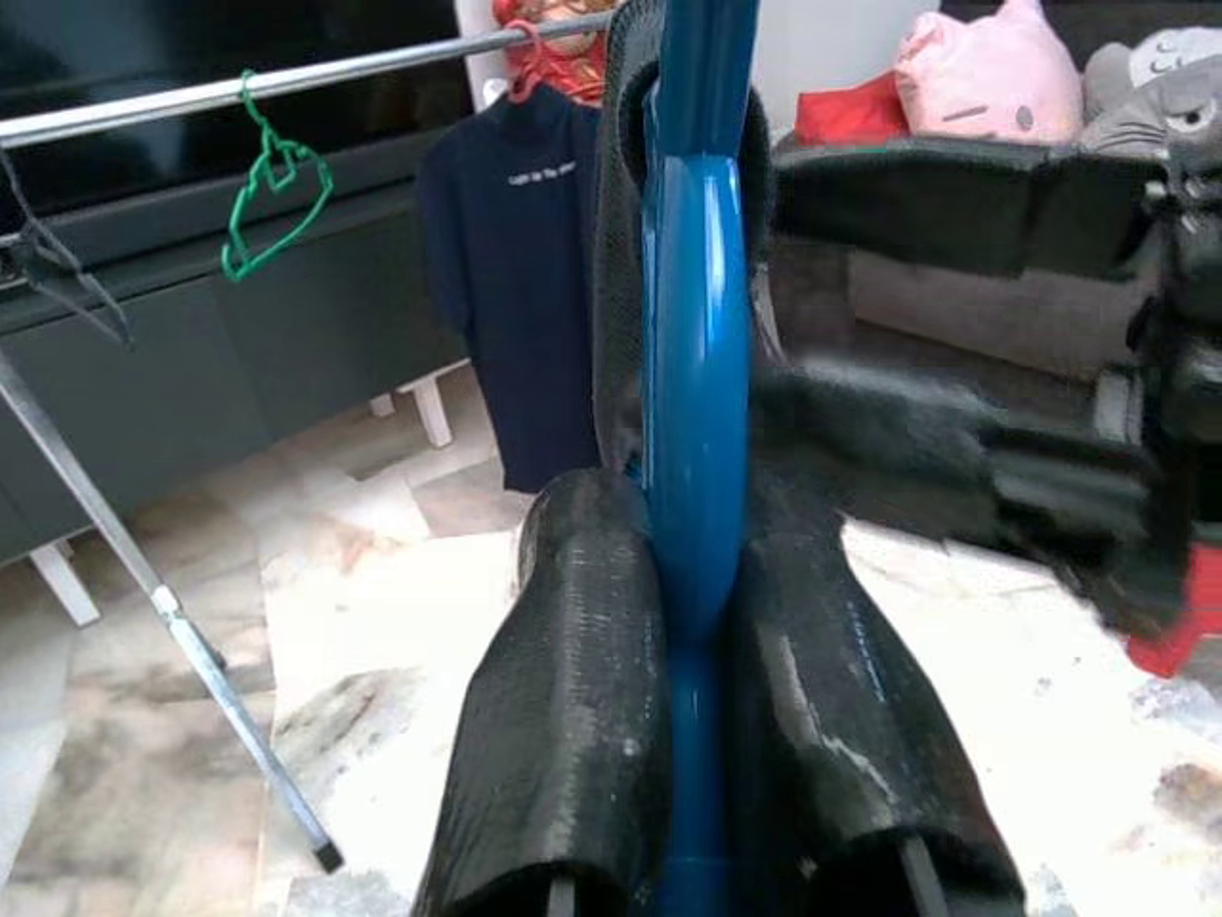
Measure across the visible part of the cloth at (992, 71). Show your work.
Real span ≈ 31.6 cm
Opposite edges: (896, 71), (1075, 71)
Apparent span = 1075 - 896 = 179 px
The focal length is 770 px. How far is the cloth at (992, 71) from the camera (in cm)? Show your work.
Depth = focal length * real span / apparent span = 770 * 31.6 / 179 = 135.9 cm
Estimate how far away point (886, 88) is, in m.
1.367
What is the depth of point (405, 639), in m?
1.199
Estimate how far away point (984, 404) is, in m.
0.109
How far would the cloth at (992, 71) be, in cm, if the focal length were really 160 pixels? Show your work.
Depth = focal length * real span / apparent span = 160 * 31.6 / 179 = 28.2 cm
